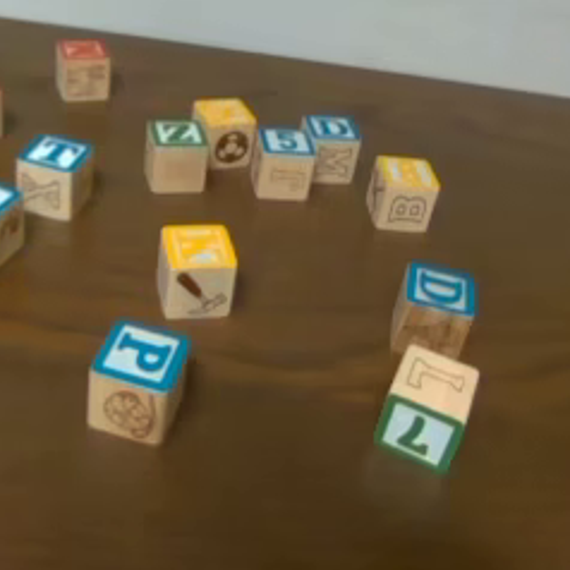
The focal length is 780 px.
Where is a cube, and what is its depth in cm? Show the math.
Position in the image: (144, 353)
Endpoints: (123, 438), (150, 329)
Span in the image = √((150 - 123)² + (438 - 329)²) = 112 px
Physical span ≈ 4.1 cm
Distance = focal length × physical span / span in the image = 780 × 4.1 / 112 = 28.6 cm
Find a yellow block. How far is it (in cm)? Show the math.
Position in the image: (197, 243)
Endpoints: (164, 247), (233, 247)
Span in the image = 233 - 164 = 69 px
Physical span ≈ 3.1 cm
Distance = focal length × physical span / span in the image = 780 × 3.1 / 69 = 35.0 cm
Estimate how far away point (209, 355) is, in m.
0.333
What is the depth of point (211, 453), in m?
0.291
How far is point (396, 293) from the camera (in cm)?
38.7
